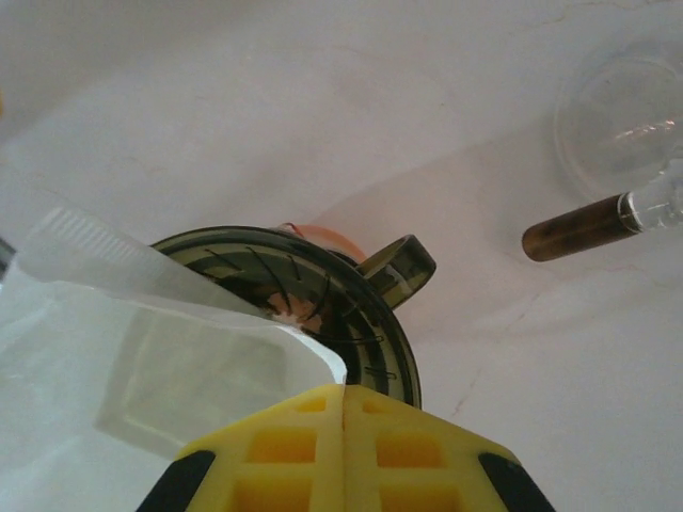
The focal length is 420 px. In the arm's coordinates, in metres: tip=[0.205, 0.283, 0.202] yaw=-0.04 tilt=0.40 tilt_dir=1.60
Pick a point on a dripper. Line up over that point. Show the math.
Dripper: pixel (390, 331)
Spot straight below the gripper: (348, 351)
Offset right in the image ≈ 0.012 m
Offset up in the image ≈ 0.009 m
Image right, in the arm's axes = (cos(yaw), sin(yaw)) = (cos(-0.04), sin(-0.04)) = (0.999, -0.040)
Image up, in the arm's axes = (-sin(yaw), cos(yaw)) = (0.040, 0.999)
Move = offset right × image right + offset up × image up = 0.012 × (0.999, -0.040) + 0.009 × (0.040, 0.999) = (0.012, 0.009) m
New position = tip + move = (0.205, 0.283) + (0.012, 0.009) = (0.217, 0.292) m
Distance to move = √(0.012² + 0.009²) = 0.015 m
Lined up to begin with (within 0.02 m)? 0.015 < 0.02, so yes
